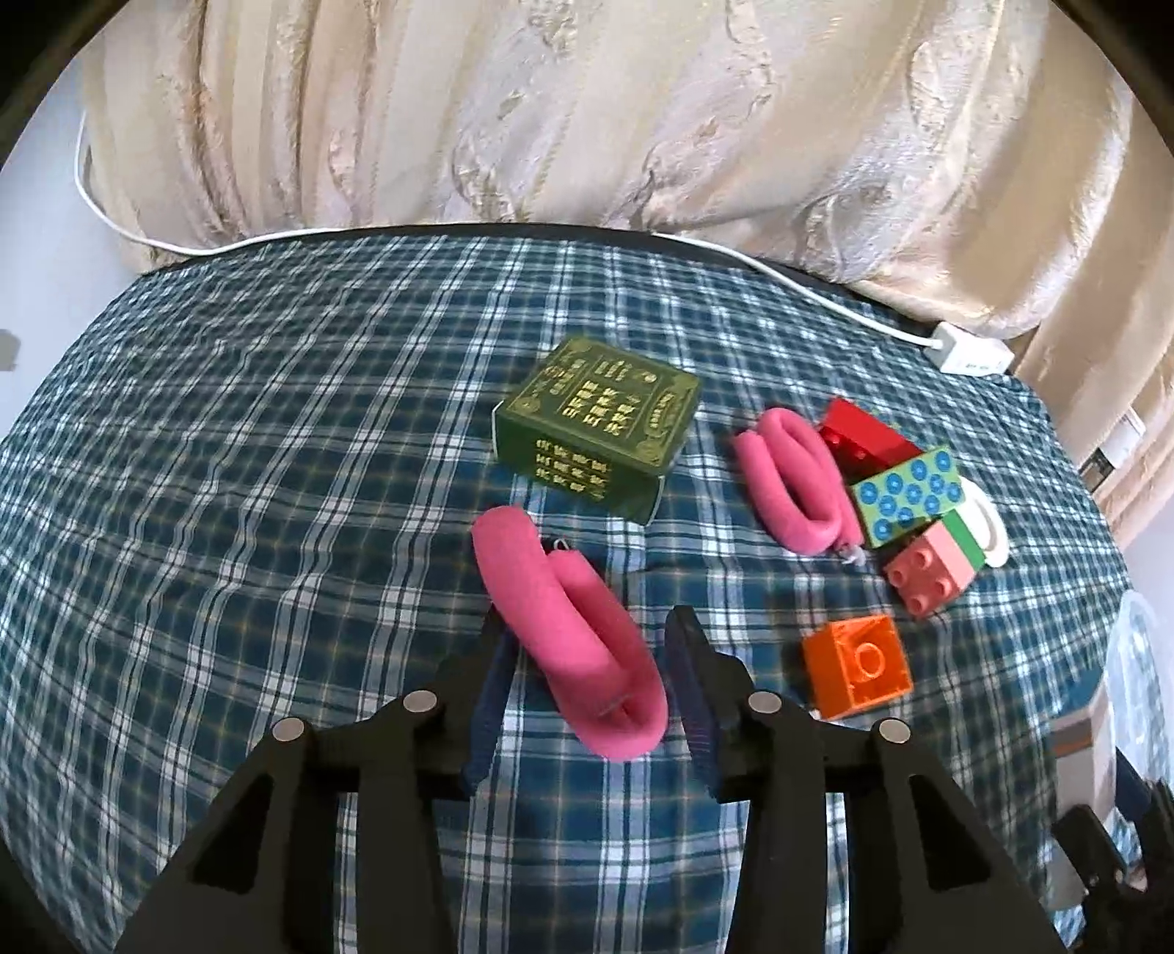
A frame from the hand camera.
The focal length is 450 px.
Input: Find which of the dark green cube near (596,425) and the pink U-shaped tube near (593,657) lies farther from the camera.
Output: the dark green cube
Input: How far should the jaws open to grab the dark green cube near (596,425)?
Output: 64 mm
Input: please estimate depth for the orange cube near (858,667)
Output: 124 mm
